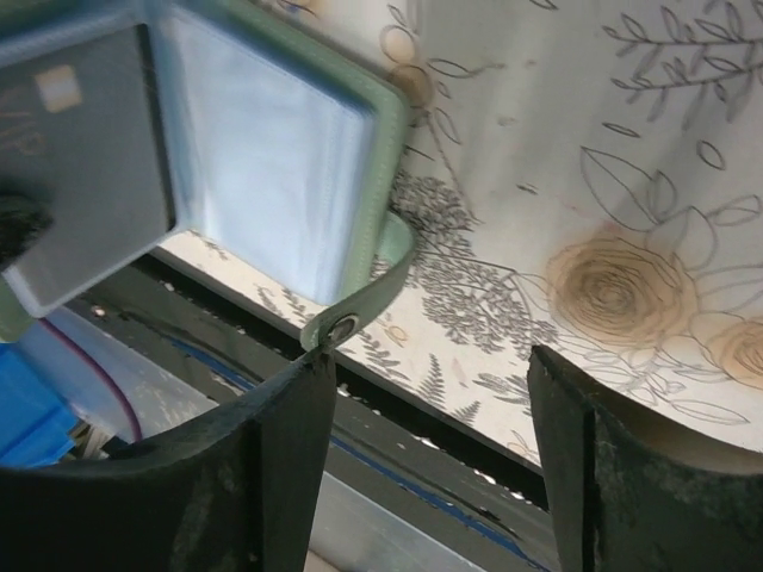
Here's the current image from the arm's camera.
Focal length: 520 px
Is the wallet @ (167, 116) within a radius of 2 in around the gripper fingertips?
no
